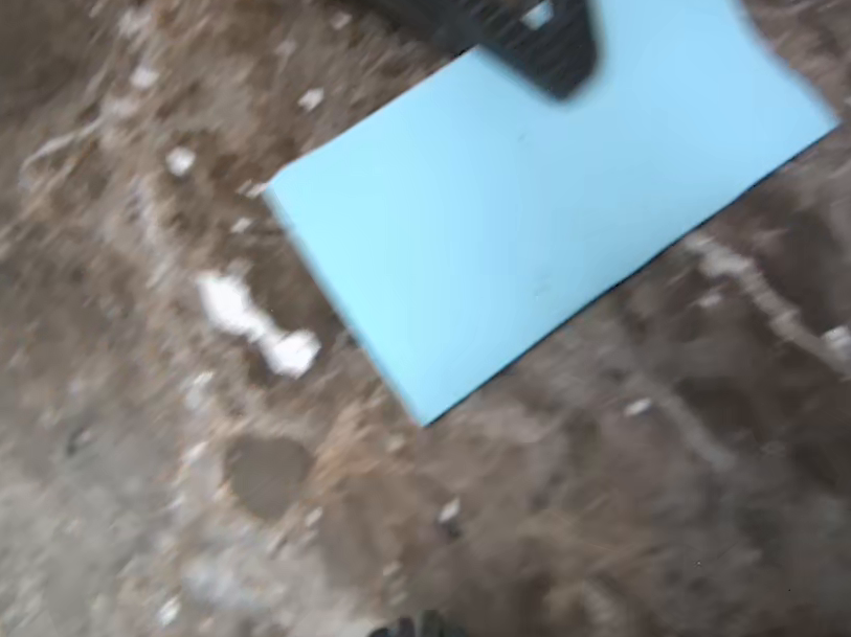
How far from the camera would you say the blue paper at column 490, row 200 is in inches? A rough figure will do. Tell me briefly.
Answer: The distance between the lens and the blue paper at column 490, row 200 is 6 inches.
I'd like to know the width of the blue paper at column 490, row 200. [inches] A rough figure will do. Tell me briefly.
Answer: The width across the blue paper at column 490, row 200 works out to 2 inches.
